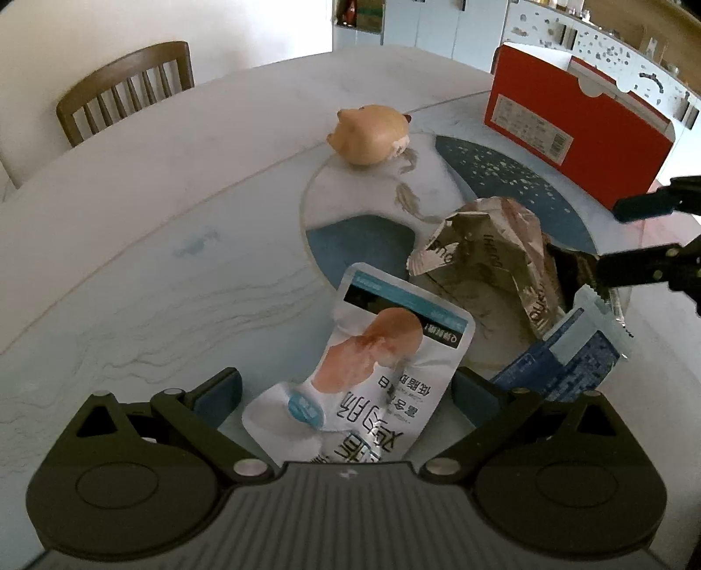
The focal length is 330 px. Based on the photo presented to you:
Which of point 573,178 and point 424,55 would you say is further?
point 424,55

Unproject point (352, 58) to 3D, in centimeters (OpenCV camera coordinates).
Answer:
(1.1, -40.4, 46.5)

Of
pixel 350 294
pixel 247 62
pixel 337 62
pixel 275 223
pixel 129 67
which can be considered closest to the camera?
pixel 350 294

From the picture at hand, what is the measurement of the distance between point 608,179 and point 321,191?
0.944ft

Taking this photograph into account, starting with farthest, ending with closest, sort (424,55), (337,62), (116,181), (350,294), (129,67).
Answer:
(129,67) > (424,55) > (337,62) > (116,181) > (350,294)

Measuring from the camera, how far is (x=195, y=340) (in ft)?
0.545

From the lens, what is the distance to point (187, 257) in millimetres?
200

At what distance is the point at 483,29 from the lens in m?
1.443

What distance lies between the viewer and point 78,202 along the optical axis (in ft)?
0.785

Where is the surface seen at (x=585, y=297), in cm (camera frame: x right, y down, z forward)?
(12.8, 0.3, 14.1)

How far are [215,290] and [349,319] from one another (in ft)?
0.281

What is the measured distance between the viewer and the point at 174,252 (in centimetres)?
20.2

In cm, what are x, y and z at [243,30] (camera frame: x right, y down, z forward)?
(-36.0, -91.5, 83.3)

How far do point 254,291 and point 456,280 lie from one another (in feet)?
0.399

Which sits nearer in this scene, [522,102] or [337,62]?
[522,102]

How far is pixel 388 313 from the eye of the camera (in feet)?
0.515

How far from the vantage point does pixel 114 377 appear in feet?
0.488

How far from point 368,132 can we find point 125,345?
22.0 cm

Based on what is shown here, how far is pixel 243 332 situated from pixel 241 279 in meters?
0.036

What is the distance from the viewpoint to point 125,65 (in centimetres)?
60.7

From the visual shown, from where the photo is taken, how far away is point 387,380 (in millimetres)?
146

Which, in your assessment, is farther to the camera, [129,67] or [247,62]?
[247,62]

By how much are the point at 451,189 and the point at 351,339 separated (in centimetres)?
16.2
